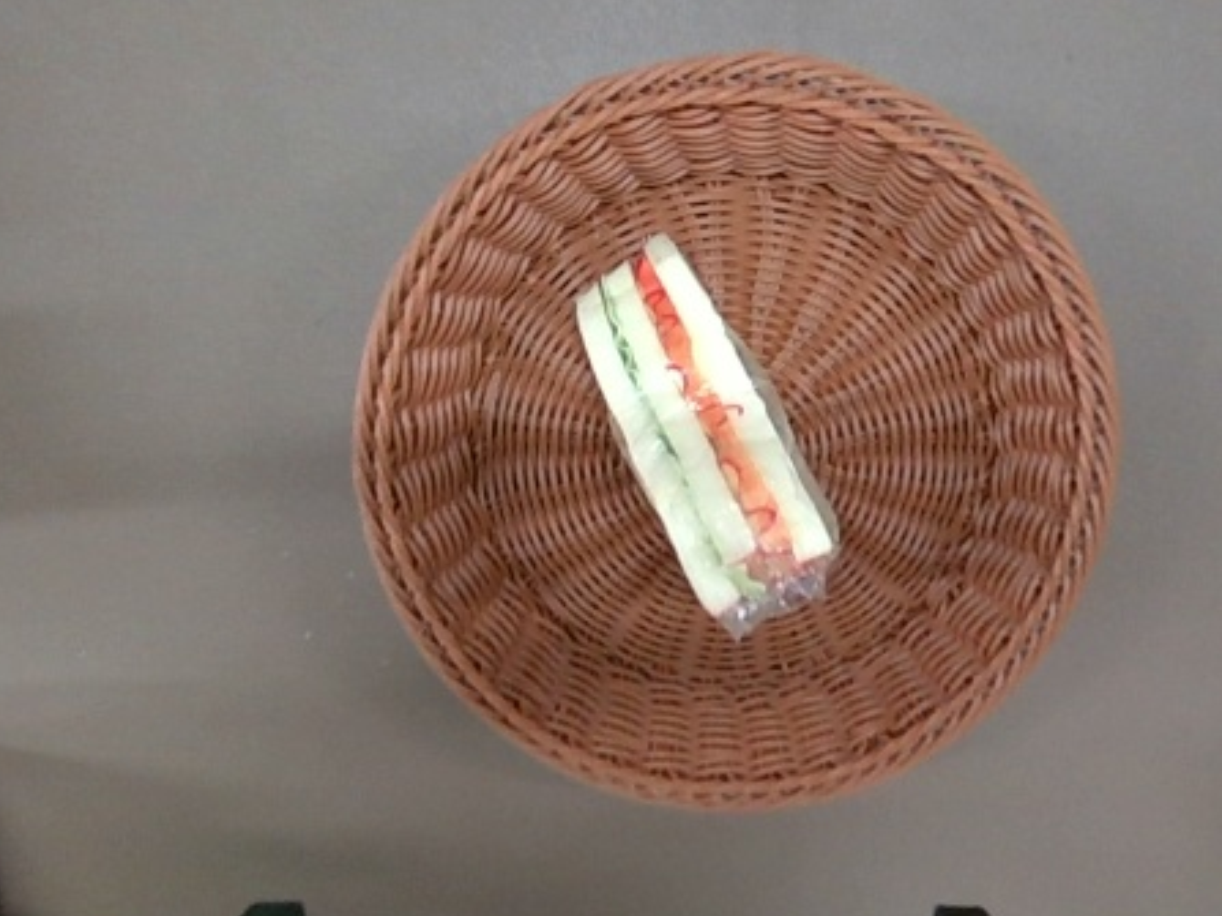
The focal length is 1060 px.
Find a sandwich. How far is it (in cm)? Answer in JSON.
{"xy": [709, 433], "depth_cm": 36.0}
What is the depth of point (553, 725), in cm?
44.5
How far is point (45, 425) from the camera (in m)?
0.45
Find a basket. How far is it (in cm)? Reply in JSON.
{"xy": [971, 597], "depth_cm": 45.7}
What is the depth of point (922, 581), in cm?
46.8
